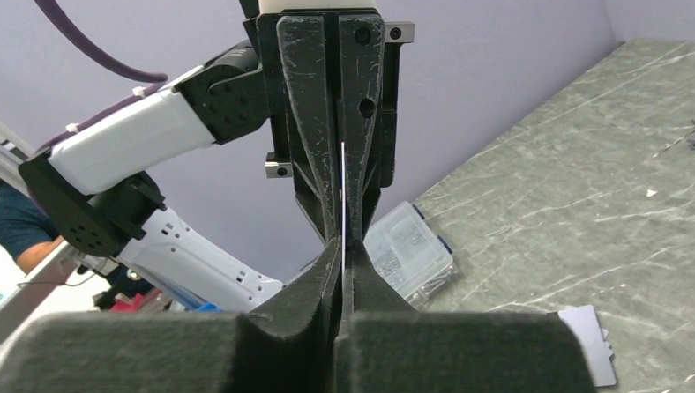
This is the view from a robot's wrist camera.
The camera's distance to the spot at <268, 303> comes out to 87 mm.
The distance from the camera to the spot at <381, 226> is 702 mm.
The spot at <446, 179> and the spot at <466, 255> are 222 mm apart.
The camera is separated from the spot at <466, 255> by 574 mm.
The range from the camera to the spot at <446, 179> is 758 mm.
